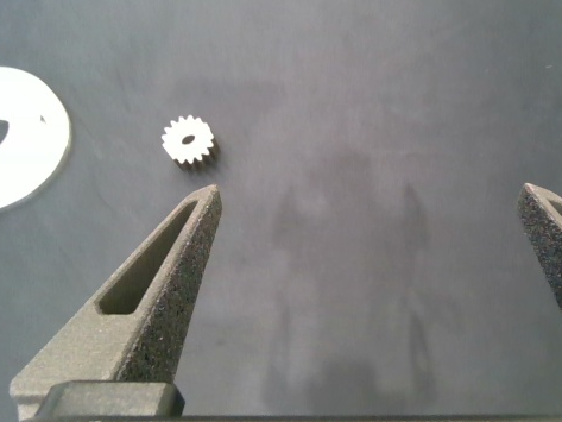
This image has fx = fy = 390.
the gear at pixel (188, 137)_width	4.2cm
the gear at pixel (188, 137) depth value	34.7cm
